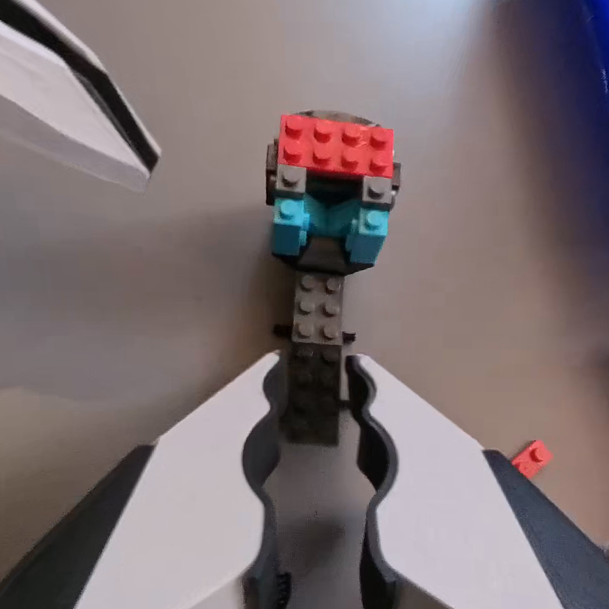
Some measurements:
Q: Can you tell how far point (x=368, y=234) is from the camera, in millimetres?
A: Somewhere near 137 millimetres.
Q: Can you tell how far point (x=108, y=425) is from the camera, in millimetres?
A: Somewhere near 146 millimetres.
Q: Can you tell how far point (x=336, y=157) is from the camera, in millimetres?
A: Somewhere near 142 millimetres.
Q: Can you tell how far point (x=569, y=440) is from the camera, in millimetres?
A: Somewhere near 156 millimetres.
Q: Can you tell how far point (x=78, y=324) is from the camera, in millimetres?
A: Somewhere near 160 millimetres.
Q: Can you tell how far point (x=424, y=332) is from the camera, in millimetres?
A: Somewhere near 169 millimetres.
